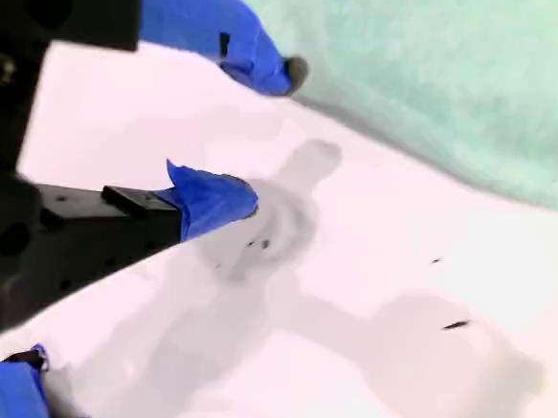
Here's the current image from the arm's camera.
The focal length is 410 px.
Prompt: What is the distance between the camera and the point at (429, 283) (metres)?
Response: 0.142m.

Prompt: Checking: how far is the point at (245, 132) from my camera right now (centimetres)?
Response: 18.2cm.

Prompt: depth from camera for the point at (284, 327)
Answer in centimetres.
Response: 16.5cm.

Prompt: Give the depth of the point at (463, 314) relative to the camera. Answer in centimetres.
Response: 13.7cm.

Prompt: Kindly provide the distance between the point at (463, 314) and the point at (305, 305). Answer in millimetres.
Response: 57mm.

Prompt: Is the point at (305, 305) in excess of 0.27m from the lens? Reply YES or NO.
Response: NO.

